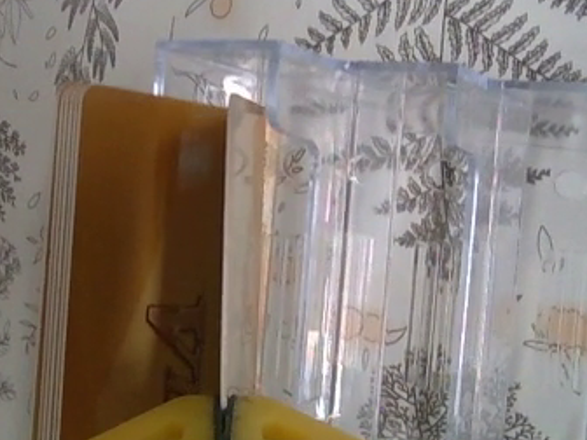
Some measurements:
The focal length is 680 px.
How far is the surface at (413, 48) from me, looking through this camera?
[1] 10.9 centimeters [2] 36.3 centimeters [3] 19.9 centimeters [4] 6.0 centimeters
3
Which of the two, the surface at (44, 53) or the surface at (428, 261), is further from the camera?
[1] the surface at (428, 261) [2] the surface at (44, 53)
2
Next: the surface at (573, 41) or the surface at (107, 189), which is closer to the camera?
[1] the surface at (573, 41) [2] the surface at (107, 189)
2
